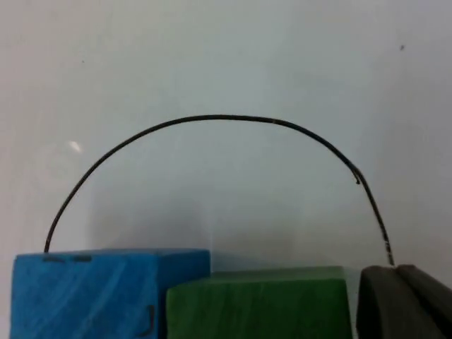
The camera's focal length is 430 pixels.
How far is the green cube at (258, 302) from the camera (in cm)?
11.5
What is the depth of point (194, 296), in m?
0.117
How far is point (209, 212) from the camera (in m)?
0.174
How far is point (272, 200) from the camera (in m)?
0.168
